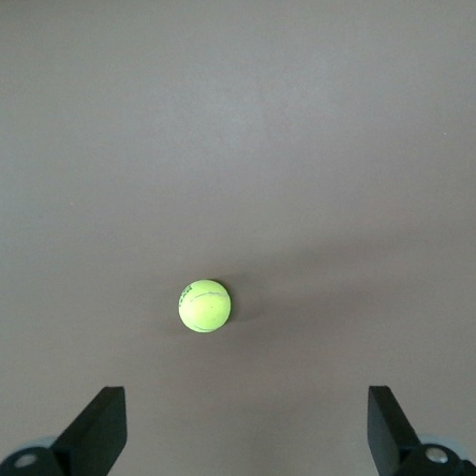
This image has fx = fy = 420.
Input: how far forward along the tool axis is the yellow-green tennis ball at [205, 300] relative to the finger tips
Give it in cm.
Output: 33.9cm
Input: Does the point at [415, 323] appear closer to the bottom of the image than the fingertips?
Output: no
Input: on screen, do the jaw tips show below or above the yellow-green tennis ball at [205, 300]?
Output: below
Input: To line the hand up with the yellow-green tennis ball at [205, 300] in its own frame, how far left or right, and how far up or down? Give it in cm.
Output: left: 7.5cm / down: 4.4cm
